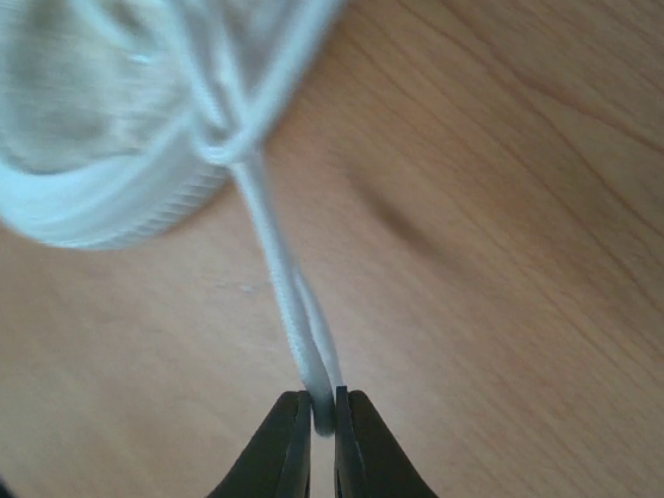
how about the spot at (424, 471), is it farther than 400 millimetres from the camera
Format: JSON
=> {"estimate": false}
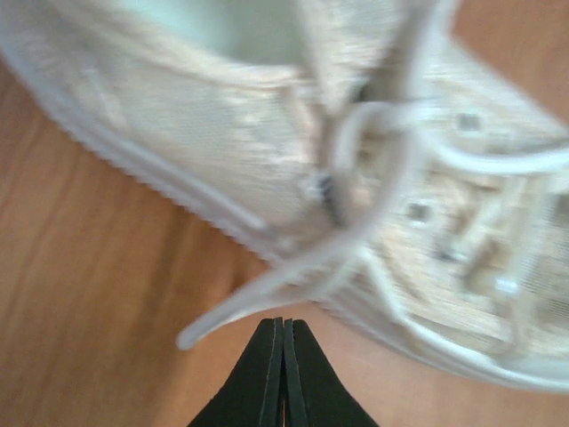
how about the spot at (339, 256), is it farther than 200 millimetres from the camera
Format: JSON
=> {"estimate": false}
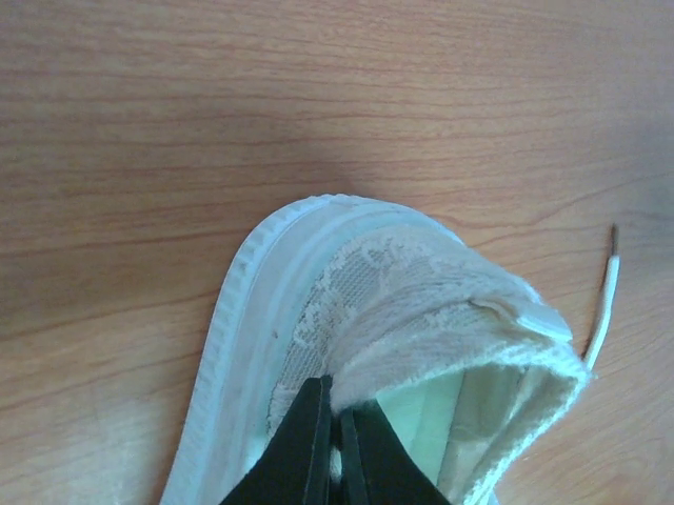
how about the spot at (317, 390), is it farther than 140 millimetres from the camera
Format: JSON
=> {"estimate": false}
